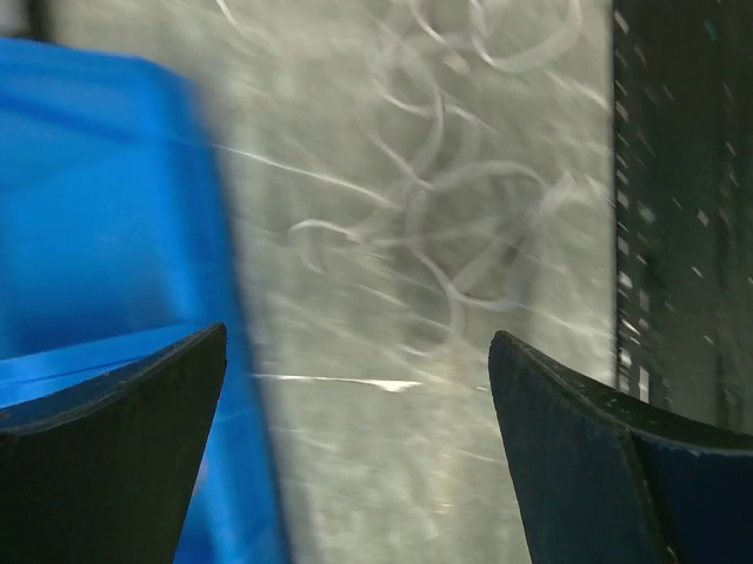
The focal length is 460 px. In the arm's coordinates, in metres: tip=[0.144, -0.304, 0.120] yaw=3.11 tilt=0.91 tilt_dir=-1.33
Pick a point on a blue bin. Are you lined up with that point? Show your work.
Blue bin: pixel (115, 259)
Spot straight below the gripper: (431, 314)
Error right in the image ~ -0.224 m
Error up in the image ~ 0.031 m
Image right, in the arm's axes = (cos(yaw), sin(yaw)) = (cos(3.11), sin(3.11)) = (-1.000, 0.032)
Image up, in the arm's axes = (-sin(yaw), cos(yaw)) = (-0.032, -1.000)
Move = error right * image right + error up * image up = -0.224 * (-1.000, 0.032) + 0.031 * (-0.032, -1.000) = (0.223, -0.038) m
New position = tip + move = (0.144, -0.304) + (0.223, -0.038) = (0.367, -0.342) m
Length of the move = sqrt(0.223**2 + (-0.038)**2) = 0.226 m
Lined up (within 0.02 m)? 0.226 >= 0.02, so no
